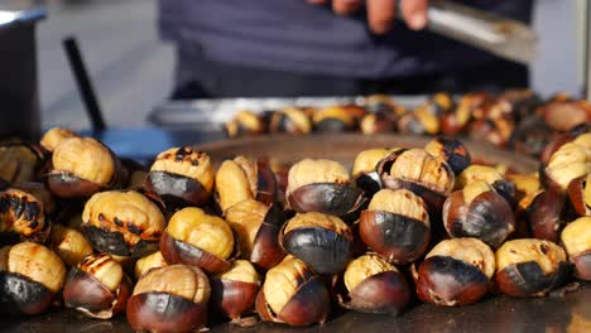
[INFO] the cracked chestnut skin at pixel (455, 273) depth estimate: 51.0 centimetres
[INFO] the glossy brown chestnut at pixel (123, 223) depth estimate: 50.4 centimetres
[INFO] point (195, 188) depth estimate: 53.5 centimetres
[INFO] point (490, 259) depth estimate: 51.9 centimetres
